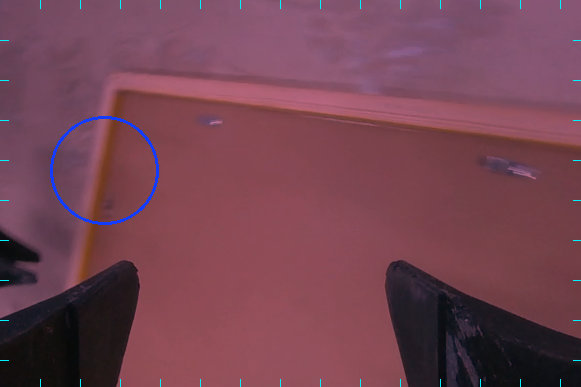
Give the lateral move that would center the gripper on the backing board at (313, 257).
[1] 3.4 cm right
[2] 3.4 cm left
1
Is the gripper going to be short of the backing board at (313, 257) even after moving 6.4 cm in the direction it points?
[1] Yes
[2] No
1
